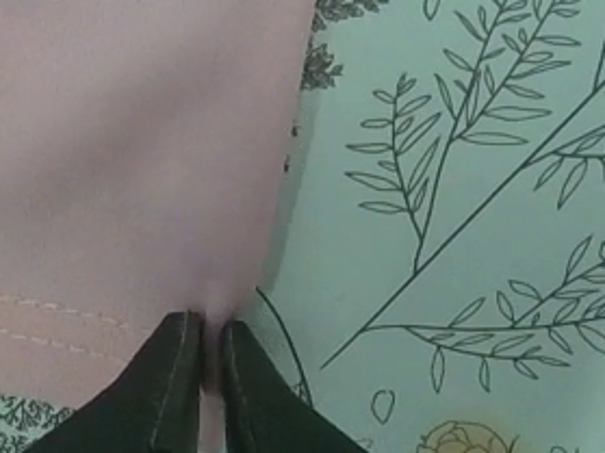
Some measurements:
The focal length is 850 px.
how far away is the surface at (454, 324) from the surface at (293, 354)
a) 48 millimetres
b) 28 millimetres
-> b) 28 millimetres
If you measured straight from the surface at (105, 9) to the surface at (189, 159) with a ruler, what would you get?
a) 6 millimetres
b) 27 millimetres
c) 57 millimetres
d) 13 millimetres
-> b) 27 millimetres
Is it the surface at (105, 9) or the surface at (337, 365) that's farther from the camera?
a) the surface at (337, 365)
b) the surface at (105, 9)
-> a) the surface at (337, 365)
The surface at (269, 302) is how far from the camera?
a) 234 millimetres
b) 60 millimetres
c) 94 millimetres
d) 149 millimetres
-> d) 149 millimetres
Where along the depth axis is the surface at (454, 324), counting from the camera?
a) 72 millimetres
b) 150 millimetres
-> b) 150 millimetres
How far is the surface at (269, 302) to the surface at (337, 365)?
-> 17 millimetres.
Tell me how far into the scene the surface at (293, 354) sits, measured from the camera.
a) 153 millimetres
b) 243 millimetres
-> a) 153 millimetres
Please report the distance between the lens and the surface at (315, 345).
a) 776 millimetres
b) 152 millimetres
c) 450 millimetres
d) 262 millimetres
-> b) 152 millimetres
